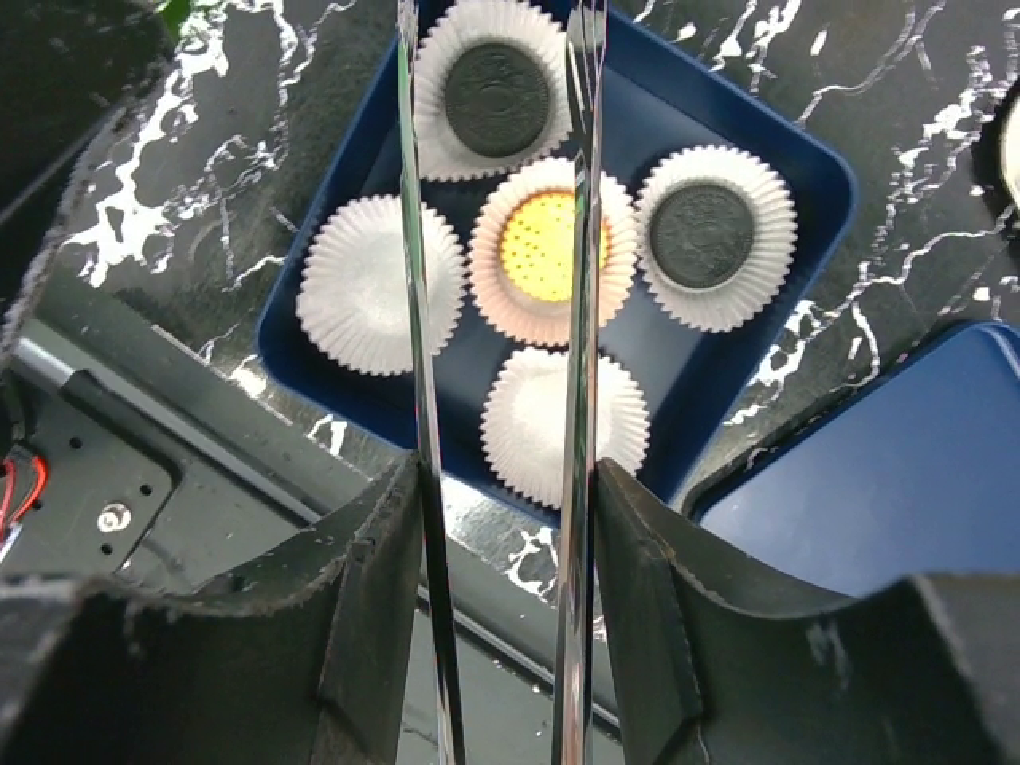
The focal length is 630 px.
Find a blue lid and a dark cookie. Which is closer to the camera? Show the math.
Blue lid: at (901, 486), depth ≈ 31.8 cm
Dark cookie: at (498, 88), depth ≈ 26.6 cm
Compare the depths: 26.6 < 31.8
Answer: dark cookie
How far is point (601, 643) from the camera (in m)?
0.338
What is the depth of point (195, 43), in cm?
27.5
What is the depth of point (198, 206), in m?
0.289
